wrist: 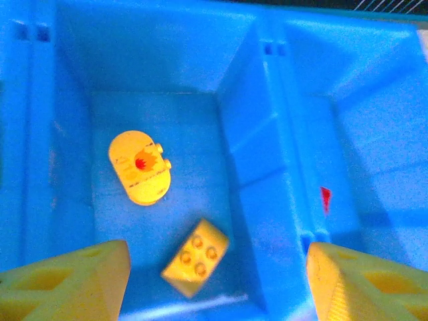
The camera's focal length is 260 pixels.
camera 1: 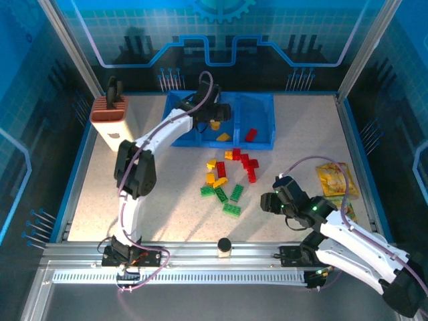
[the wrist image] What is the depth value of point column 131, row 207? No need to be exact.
235 millimetres
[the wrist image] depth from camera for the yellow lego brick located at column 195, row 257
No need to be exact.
218 millimetres
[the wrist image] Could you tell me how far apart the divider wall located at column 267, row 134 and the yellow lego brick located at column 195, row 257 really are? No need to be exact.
118 millimetres
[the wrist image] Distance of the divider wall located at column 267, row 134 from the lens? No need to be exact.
187 millimetres
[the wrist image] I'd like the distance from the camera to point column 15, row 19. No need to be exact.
148 millimetres
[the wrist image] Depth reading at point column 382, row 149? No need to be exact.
270 millimetres
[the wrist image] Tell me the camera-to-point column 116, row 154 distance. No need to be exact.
212 millimetres
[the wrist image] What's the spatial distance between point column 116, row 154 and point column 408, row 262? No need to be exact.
288 millimetres
